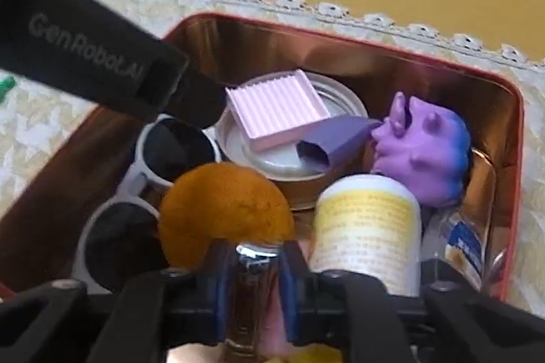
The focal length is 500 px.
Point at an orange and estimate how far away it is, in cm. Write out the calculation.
Location: (218, 202)
Edge pixels: (158, 230), (280, 192)
Size in pixels = sqrt((280 - 158)^2 + (230 - 192)^2) = 128 px
Real size: about 5.1 cm
Distance = focal length * real size / size in pixels = 500 * 5.1 / 128 = 19.9 cm
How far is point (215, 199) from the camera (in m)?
0.187
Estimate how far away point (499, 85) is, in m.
0.218
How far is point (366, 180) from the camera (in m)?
0.196
